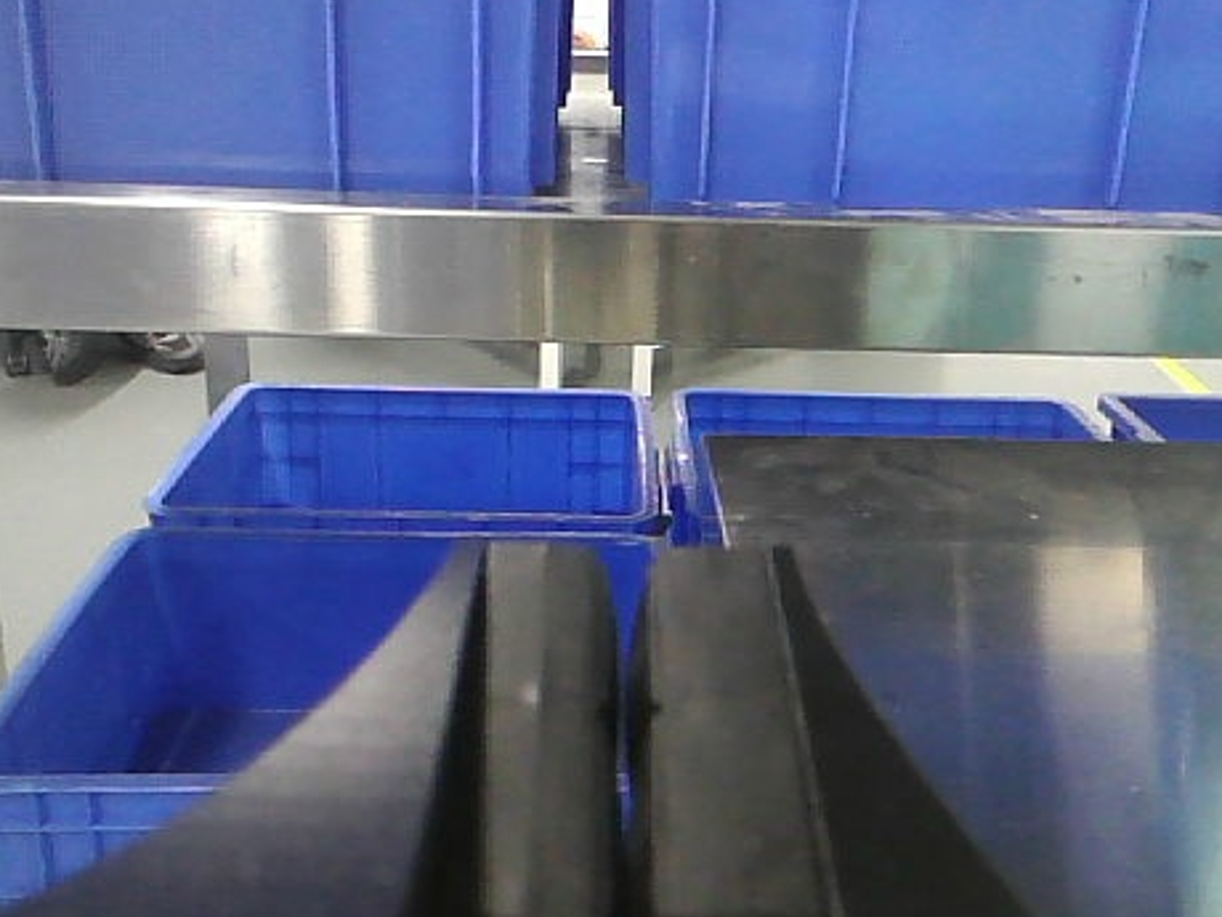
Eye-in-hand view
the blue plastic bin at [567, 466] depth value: 128 centimetres
